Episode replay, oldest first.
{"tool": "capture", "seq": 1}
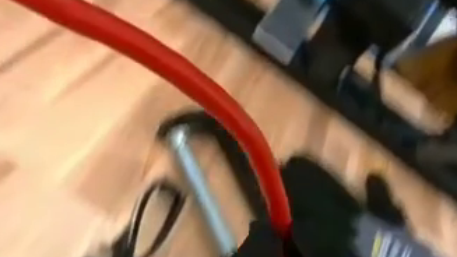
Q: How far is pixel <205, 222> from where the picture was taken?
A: 33.0 centimetres
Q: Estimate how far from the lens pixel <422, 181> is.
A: 52.7 centimetres
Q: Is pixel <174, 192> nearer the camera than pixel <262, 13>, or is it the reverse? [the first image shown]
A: Pixel <174, 192>
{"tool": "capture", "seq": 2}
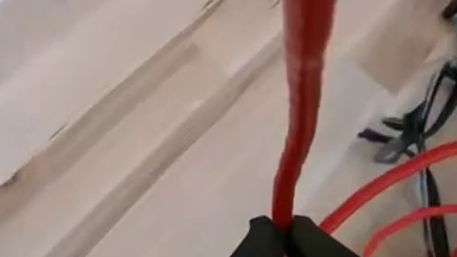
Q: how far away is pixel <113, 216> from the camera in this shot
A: 24.4 centimetres
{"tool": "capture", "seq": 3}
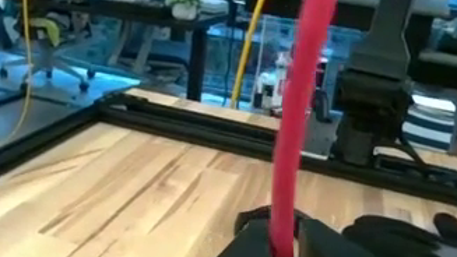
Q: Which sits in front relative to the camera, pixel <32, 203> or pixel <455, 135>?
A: Pixel <32, 203>
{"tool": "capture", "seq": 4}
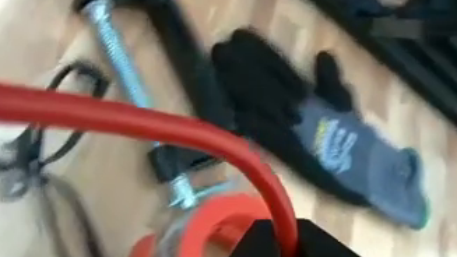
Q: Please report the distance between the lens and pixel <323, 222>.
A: 36.1 centimetres
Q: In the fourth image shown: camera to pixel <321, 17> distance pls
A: 48.1 centimetres
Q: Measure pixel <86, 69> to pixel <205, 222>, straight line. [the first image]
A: 15.7 centimetres
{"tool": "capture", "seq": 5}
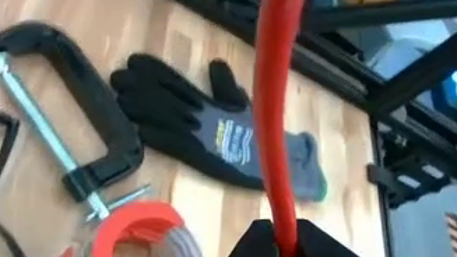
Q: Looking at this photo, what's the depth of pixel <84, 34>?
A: 42.2 centimetres
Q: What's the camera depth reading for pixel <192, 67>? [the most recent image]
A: 48.4 centimetres
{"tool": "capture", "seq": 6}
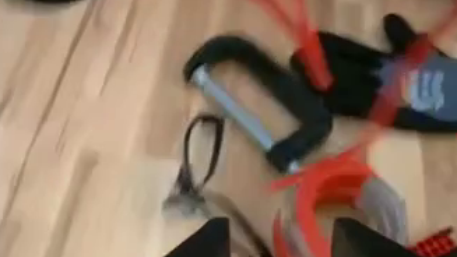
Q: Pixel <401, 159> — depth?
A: 41.2 centimetres
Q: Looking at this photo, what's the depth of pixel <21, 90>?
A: 42.4 centimetres
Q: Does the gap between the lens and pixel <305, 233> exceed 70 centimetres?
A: Nope
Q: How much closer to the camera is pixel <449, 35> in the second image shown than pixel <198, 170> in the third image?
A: 20.9 centimetres
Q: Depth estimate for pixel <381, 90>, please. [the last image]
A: 42.9 centimetres
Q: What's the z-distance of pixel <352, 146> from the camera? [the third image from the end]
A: 39.8 centimetres
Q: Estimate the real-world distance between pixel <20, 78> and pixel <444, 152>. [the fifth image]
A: 62.2 centimetres
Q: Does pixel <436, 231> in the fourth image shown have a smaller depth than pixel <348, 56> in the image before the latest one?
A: Yep
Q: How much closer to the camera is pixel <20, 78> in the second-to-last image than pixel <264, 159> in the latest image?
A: 5.3 centimetres
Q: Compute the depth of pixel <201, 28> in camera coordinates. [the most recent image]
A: 48.0 centimetres
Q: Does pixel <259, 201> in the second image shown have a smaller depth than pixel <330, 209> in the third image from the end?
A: Yep
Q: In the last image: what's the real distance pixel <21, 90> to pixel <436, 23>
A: 43.9 centimetres
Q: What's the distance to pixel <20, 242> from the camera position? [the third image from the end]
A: 23.0 centimetres
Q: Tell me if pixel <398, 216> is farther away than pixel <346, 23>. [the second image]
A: Nope
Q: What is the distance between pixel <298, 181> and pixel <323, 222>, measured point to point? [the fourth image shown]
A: 4.0 centimetres
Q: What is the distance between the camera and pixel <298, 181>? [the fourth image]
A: 36.3 centimetres
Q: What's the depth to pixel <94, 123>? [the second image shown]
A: 26.1 centimetres
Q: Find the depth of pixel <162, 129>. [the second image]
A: 26.8 centimetres
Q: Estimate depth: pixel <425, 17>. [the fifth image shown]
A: 51.6 centimetres
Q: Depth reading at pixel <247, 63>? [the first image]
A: 49.0 centimetres
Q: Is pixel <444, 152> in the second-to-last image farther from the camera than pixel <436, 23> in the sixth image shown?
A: Yep
